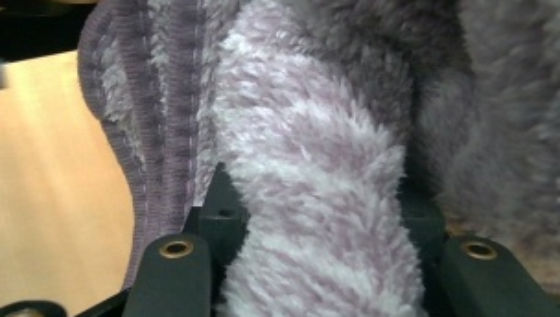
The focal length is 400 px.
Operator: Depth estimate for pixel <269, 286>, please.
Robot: approx. 2.5 in
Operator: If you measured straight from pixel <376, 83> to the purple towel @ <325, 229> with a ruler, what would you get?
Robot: approx. 1.3 in
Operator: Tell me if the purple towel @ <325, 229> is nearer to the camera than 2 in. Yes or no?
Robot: no
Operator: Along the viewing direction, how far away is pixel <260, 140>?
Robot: approx. 3.2 in
